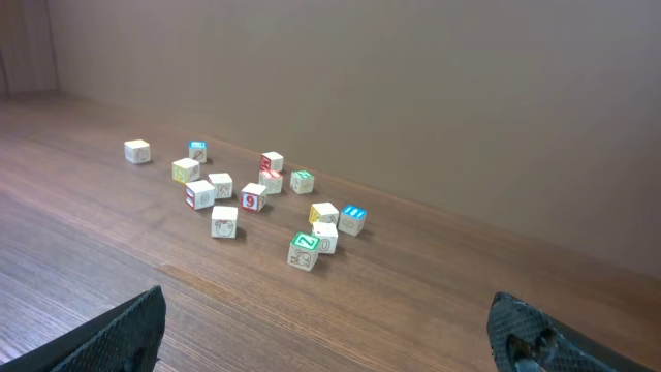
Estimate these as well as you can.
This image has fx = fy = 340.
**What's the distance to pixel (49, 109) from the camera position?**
73.0cm from the camera.

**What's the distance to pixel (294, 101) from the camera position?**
65.1cm from the camera.

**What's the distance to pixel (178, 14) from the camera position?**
67.6cm from the camera.

